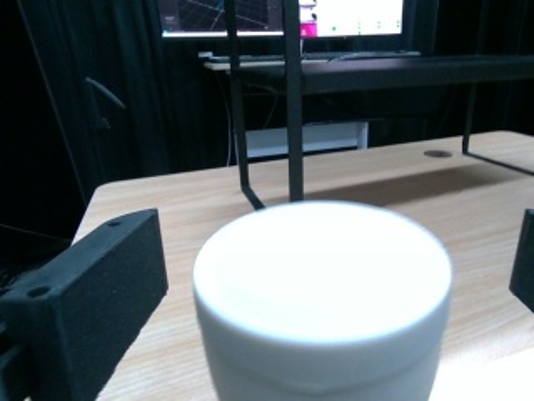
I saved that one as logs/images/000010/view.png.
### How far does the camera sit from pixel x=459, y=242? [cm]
38.0 centimetres

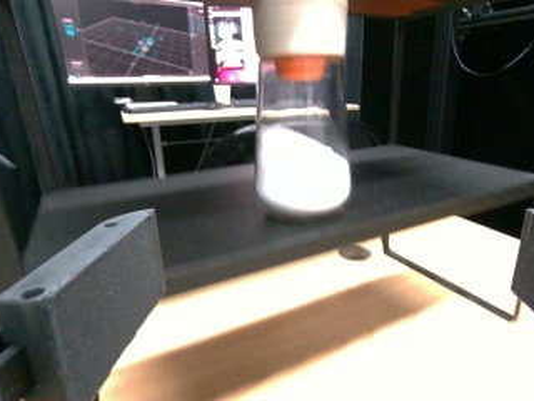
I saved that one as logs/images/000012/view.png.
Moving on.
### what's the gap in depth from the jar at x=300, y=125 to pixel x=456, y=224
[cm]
43.3 centimetres

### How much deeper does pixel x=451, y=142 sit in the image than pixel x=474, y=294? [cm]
87.2 centimetres

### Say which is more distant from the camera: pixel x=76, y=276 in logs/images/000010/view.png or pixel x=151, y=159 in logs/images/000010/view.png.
Pixel x=151, y=159 in logs/images/000010/view.png

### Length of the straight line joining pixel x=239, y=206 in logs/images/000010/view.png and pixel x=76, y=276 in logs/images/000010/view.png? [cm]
43.5 centimetres

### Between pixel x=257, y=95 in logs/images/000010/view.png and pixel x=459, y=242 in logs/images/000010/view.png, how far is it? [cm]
173.4 centimetres

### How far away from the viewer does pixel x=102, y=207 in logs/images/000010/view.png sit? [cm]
52.1 centimetres

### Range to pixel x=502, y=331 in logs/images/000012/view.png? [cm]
37.0 centimetres

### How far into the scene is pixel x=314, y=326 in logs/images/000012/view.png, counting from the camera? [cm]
40.1 centimetres

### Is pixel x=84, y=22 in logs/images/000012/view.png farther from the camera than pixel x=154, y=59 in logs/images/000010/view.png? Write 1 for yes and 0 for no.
0

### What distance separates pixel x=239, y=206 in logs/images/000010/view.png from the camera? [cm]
50.1 centimetres

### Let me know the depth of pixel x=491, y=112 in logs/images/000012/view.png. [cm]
115.5 centimetres

